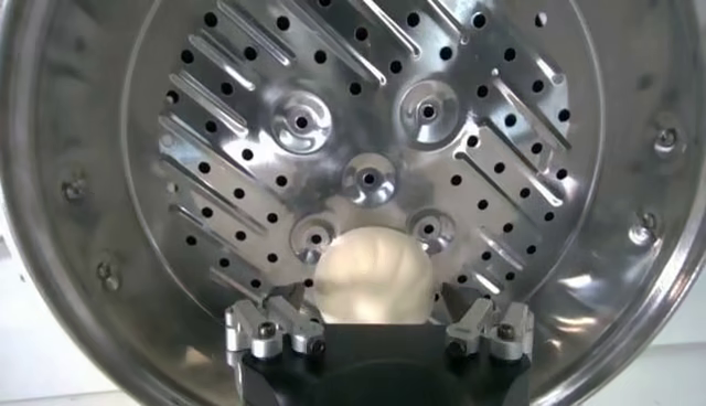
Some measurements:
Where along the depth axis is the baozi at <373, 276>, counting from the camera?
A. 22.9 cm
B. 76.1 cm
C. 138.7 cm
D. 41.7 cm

A

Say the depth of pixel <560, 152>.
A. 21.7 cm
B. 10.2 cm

A

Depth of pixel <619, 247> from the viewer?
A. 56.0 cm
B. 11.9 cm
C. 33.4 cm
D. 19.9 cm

D

